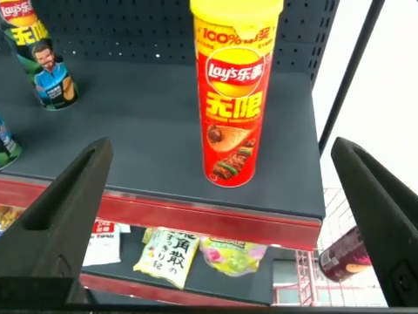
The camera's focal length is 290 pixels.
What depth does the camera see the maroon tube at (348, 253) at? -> 20.6 inches
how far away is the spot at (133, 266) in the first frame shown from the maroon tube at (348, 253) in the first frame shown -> 18.8 inches
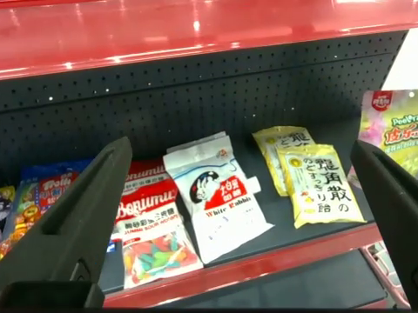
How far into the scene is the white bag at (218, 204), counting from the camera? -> 19.9 inches
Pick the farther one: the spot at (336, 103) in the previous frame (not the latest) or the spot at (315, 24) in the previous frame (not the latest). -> the spot at (336, 103) in the previous frame (not the latest)
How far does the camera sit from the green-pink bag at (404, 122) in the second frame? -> 18.9 inches
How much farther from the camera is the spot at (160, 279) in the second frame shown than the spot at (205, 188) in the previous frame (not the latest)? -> 4.2 inches
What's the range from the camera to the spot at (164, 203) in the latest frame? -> 19.5 inches
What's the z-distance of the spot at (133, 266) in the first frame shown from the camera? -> 27.5 inches
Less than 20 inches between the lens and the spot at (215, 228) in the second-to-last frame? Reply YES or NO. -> YES
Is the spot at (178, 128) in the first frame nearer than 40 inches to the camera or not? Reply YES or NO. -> YES
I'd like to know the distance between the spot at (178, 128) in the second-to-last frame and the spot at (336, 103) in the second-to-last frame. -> 20.7 inches
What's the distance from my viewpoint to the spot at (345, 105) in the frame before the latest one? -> 32.3 inches
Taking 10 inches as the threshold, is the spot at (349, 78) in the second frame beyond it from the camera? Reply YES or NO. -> YES
